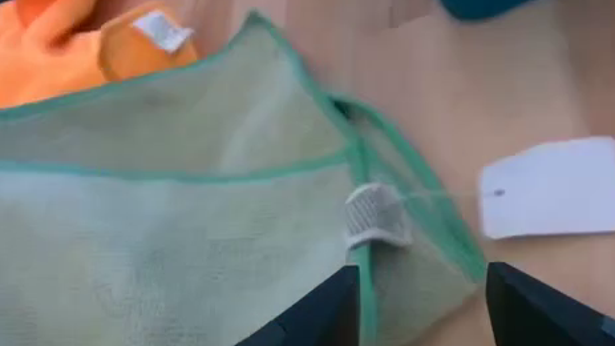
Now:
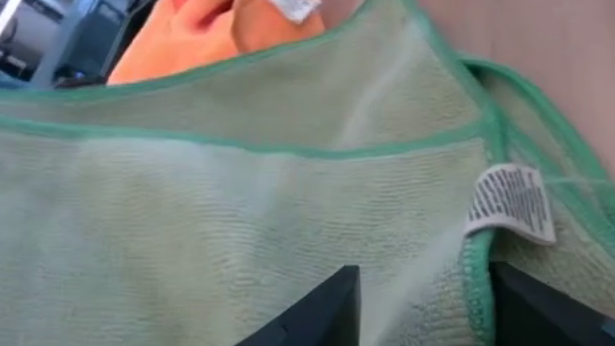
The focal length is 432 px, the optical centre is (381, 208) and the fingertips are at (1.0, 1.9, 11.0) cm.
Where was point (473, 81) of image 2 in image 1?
[338, 114]
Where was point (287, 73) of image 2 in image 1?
[162, 102]
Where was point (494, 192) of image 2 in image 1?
[367, 209]
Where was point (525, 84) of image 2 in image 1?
[379, 116]
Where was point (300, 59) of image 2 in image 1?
[175, 88]
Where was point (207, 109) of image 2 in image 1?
[77, 137]
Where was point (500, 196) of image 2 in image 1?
[372, 212]
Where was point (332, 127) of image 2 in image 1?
[211, 154]
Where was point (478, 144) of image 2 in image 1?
[346, 168]
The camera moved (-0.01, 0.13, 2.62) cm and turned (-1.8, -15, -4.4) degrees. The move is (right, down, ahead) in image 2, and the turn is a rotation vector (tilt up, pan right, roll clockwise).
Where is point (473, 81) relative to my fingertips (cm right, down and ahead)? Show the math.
In image 1: (338, 114)
Lens distortion: small
With the camera's turn undone = (338, 114) rotated by (1.8, 15, 4.4) degrees = (460, 100)
Shift in y = 100 - 81 = 19 px
Pixels from centre = 100 - 208 = -108 px
Depth = (focal length * move down - pixels from centre * move ahead) / shift = (432 * 0.13 - (-108) * 2.62) / 19 = (56.16 - (-282.96)) / 19 = 339.12 / 19 = 17.8 cm
Right of the camera = (x - centre x) * depth / focal length = (473 - 381) * 17.8 / 432 = 3.8 cm
Down from the camera = (y - centre y) * depth / focal length = (81 - 208) * 17.8 / 432 = -5.2 cm
Offset = (right, down, depth) - fingertips = (3.8, -5.2, 17.8) - (1.0, 1.9, 11.0) = (2.8, -7.1, 6.8) cm
Is that point where the fingertips would close? no
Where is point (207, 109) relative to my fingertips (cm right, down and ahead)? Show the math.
In image 1: (77, 137)
Lens distortion: small, but the shift is too small to rely on once the turn is undone
Depth by eye ~ 24.2 cm
Right of the camera = (x - centre x) * depth / focal length = (207 - 381) * 24.2 / 432 = -9.7 cm
Down from the camera = (y - centre y) * depth / focal length = (109 - 208) * 24.2 / 432 = -5.5 cm
Offset = (right, down, depth) - fingertips = (-9.7, -5.5, 24.2) - (1.0, 1.9, 11.0) = (-10.7, -7.4, 13.2) cm
Is that point where the fingertips would close? no
